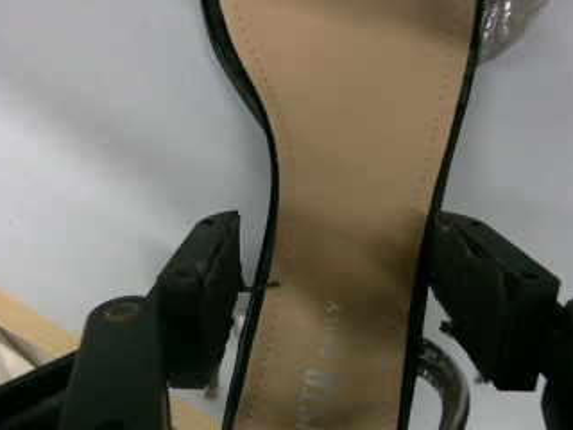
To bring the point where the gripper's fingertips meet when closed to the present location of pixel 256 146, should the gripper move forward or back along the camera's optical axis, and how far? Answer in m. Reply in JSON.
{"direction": "forward", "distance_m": 0.029}

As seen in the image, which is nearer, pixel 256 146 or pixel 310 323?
pixel 310 323

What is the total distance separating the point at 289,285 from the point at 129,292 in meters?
0.083

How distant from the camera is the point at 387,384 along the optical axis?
0.109 metres

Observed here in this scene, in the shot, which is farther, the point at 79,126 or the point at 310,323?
the point at 79,126

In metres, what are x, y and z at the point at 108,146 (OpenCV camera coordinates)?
(-0.065, -0.025, 0.145)

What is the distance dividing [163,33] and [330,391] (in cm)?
12.6

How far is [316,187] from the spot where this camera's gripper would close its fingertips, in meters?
0.015

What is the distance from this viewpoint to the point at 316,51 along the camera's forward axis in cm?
11.5

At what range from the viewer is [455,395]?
0.081m

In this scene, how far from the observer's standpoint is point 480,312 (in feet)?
0.251

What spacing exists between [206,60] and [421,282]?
0.101m

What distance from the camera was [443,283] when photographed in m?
0.091

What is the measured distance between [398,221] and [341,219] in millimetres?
16

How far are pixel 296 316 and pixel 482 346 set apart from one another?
0.049m

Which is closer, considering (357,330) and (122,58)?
(357,330)

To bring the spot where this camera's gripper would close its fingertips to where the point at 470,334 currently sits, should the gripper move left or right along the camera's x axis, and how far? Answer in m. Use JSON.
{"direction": "right", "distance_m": 0.025}

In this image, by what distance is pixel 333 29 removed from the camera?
114mm

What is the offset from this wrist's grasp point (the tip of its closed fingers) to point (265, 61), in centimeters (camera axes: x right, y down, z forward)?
(-1.9, -5.2, 0.4)

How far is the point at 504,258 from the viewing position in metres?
0.073

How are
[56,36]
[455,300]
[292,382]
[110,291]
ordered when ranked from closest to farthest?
1. [455,300]
2. [292,382]
3. [56,36]
4. [110,291]

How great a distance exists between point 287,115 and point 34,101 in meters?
0.096

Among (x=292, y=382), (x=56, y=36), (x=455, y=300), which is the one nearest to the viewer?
(x=455, y=300)

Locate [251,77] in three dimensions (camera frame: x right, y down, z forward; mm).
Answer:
(-10, -41, 117)

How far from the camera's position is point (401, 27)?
113 millimetres

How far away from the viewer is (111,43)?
0.136 meters

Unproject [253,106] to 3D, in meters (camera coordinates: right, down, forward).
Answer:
(-0.010, -0.033, 0.120)
